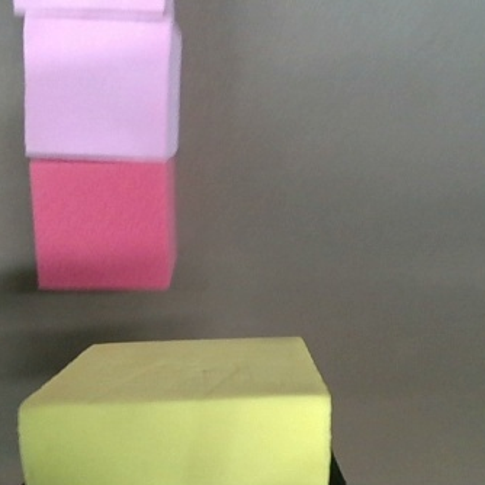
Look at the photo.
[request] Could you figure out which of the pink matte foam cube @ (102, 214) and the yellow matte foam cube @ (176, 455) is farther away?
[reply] pink matte foam cube
